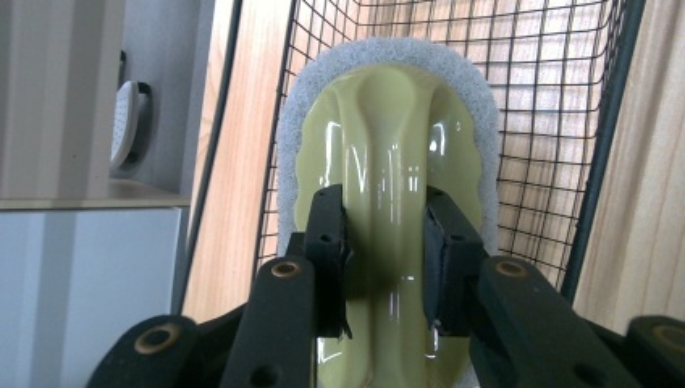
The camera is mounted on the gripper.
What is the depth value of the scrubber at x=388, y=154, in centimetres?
8.9

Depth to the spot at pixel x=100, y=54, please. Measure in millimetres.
1018

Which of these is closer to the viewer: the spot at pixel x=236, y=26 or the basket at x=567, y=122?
basket at x=567, y=122

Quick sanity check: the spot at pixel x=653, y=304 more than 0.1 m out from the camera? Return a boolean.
true

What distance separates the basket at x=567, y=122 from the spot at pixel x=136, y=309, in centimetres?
138.0

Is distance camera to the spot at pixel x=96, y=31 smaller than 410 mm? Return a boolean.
false

